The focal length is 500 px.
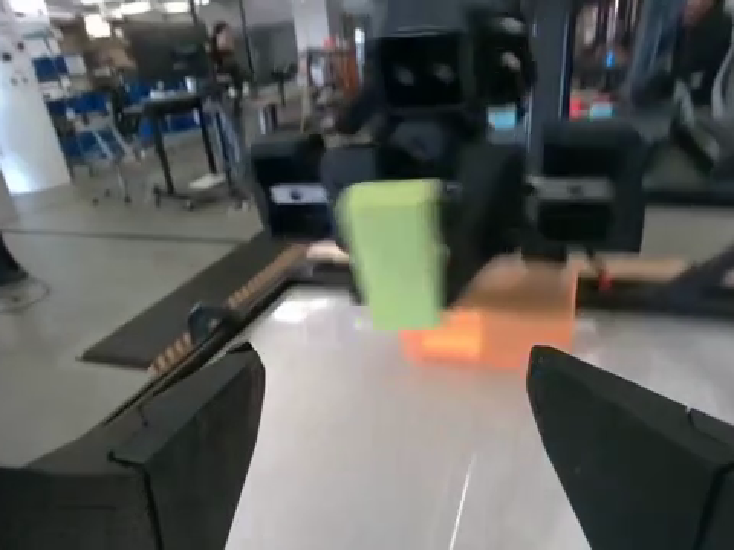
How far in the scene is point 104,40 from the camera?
464.7 cm

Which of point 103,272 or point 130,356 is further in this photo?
point 103,272

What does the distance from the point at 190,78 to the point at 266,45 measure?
110.2 centimetres

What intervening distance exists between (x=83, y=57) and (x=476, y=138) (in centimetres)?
556.3

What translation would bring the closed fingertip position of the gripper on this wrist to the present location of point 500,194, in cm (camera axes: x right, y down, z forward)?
(5.2, -5.6, 11.1)

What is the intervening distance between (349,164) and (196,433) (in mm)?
183

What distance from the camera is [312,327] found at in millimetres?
625

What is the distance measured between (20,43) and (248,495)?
18.285 ft

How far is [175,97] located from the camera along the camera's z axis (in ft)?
12.98

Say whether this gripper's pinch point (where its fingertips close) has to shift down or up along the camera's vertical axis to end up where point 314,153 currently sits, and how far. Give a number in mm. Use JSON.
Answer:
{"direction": "up", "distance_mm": 82}

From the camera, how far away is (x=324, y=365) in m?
0.55

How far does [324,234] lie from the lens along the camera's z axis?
275 millimetres

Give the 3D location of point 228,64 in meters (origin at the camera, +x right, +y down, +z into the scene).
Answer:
(-1.206, -1.827, 4.271)

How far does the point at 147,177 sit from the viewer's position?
4.78 m

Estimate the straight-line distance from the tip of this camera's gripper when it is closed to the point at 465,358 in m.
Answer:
0.43

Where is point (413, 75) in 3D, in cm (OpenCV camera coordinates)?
(2.2, -9.3, 23.3)

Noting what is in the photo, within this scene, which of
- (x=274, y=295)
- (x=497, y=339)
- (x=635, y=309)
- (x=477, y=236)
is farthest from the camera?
(x=274, y=295)

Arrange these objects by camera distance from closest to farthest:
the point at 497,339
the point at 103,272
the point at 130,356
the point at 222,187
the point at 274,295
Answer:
the point at 497,339, the point at 274,295, the point at 130,356, the point at 103,272, the point at 222,187

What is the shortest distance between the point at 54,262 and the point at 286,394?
353.3 centimetres

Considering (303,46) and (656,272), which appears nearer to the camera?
(656,272)

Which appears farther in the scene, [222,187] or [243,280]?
[222,187]

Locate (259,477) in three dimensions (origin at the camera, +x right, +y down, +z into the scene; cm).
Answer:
(-9.1, 17.0, 41.0)

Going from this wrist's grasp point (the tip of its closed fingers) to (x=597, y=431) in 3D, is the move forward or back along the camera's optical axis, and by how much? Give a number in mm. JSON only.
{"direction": "back", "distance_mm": 27}

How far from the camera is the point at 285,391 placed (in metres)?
0.51

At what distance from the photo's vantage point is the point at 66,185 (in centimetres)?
516.1

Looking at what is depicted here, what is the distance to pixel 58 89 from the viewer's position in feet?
15.37

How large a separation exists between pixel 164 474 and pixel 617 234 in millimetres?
237
